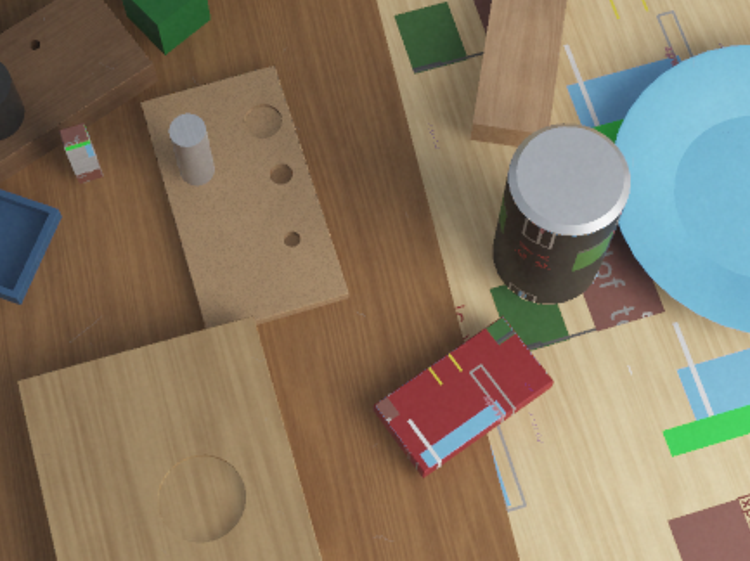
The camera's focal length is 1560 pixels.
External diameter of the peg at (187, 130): 2 cm
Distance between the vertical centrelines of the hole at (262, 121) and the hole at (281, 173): 4 cm
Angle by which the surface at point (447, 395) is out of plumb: 90°
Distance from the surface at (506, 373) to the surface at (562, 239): 11 cm
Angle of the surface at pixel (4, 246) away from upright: 90°
